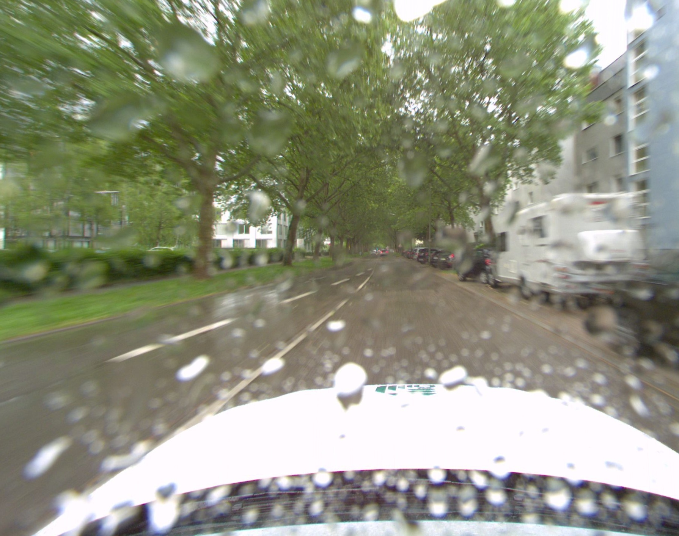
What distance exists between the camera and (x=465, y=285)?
15017mm

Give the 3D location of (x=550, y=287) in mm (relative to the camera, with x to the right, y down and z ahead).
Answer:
(5020, 472, 8048)

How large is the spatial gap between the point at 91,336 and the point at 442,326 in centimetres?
902

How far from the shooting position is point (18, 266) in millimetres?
15436

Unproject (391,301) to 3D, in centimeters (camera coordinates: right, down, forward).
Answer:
(165, 99, 1103)

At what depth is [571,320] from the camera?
694 centimetres

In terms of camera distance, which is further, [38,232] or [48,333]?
[38,232]

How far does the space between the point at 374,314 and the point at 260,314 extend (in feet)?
9.78

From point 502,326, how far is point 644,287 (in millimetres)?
2939

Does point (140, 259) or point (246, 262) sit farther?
point (246, 262)

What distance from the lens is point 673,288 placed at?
3728mm

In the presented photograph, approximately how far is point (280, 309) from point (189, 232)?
155 ft

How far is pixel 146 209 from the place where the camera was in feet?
159

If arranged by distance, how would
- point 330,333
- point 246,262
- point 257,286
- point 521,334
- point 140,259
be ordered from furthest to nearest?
point 246,262
point 140,259
point 257,286
point 330,333
point 521,334

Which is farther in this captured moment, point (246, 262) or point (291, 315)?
point (246, 262)

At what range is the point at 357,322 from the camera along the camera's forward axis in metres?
8.02

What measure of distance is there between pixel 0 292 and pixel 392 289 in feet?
44.4

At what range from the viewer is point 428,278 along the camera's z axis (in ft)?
62.7

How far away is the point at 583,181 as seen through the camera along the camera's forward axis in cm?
2691

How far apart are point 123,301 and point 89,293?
4.61 meters

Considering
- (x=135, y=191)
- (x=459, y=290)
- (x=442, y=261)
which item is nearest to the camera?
(x=459, y=290)

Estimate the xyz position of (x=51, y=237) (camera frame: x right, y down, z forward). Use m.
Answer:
(-25.11, -2.89, 37.71)

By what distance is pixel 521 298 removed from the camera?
399 inches
